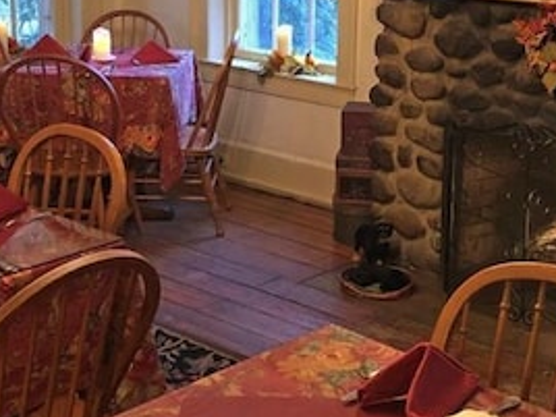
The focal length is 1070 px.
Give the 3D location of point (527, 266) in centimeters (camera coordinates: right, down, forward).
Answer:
(46, 11, 194)

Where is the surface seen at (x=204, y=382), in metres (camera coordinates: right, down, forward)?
(-0.12, 0.29, 1.81)

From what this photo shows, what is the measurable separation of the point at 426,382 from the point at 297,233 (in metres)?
2.96

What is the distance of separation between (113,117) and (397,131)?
3.69ft

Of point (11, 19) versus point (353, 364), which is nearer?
point (353, 364)

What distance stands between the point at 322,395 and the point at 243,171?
3650mm

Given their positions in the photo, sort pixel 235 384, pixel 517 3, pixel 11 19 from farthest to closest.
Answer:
pixel 11 19 → pixel 517 3 → pixel 235 384

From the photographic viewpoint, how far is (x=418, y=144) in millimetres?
4189

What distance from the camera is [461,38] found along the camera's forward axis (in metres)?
3.89

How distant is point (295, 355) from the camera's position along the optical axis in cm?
191

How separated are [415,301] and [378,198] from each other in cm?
57

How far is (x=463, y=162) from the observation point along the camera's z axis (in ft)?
13.3

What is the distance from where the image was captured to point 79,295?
221 centimetres

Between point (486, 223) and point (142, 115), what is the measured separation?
1.46 m

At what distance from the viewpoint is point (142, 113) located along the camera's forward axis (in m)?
4.42

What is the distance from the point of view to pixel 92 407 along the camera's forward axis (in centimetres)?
215

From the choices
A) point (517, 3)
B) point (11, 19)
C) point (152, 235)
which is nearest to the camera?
point (517, 3)

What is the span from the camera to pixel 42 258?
7.66 feet

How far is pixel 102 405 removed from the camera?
218 cm

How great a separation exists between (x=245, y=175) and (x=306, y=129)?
0.47m

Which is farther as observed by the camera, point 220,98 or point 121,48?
point 121,48

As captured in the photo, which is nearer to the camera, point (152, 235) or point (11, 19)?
point (152, 235)

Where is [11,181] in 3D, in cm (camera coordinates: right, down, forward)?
(-70, -7, 289)
